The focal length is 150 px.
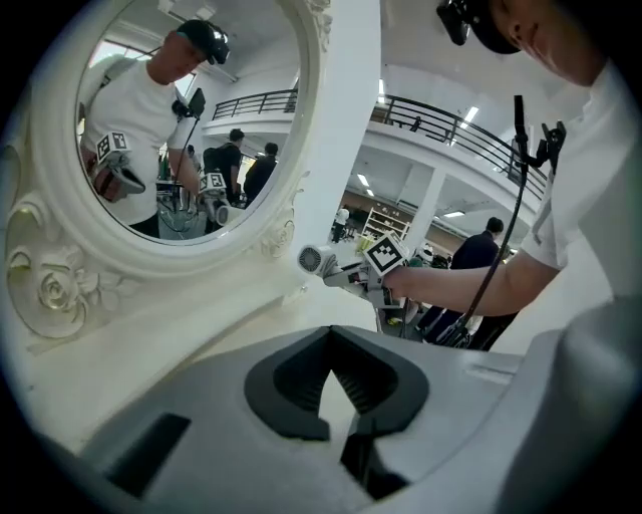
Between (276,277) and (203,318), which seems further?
(276,277)

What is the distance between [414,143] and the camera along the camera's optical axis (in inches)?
82.54

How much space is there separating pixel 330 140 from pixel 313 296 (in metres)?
0.606

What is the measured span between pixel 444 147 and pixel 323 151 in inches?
117.45

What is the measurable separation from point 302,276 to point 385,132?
3.149m

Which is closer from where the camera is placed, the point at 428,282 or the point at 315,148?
the point at 428,282

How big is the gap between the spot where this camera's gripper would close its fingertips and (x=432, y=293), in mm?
264

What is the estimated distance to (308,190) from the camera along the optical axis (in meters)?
0.520

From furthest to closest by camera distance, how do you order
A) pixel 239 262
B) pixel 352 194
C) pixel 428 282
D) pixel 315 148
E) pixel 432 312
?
pixel 352 194 > pixel 432 312 > pixel 315 148 > pixel 239 262 > pixel 428 282

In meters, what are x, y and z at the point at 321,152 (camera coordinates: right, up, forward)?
(-0.009, 0.370, 0.475)

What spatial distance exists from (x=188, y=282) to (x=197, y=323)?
0.276 ft

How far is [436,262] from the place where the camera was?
254.2 cm

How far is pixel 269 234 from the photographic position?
430mm

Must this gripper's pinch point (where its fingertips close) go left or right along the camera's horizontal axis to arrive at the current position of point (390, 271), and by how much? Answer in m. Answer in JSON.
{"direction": "right", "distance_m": 0.129}

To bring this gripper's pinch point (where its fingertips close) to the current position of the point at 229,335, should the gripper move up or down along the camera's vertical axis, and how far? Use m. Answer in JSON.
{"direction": "down", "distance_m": 0.135}

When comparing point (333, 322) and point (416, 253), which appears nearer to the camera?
point (333, 322)

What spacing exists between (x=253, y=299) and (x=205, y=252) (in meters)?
0.148

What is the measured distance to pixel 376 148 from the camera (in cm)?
245.6

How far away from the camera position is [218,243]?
28.9 centimetres

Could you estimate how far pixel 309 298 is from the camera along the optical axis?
1.806 feet

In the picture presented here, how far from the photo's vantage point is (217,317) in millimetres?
242

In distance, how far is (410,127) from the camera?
7.870 ft

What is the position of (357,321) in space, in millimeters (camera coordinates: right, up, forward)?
(123, -239, 523)

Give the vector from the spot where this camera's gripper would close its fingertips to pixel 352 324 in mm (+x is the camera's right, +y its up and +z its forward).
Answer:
(92, -186, 390)

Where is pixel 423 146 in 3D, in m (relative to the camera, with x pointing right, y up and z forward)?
(1.767, 1.959, 2.043)

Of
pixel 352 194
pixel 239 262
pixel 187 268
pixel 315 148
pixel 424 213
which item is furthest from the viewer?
pixel 352 194

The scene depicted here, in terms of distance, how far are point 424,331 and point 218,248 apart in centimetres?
251.7
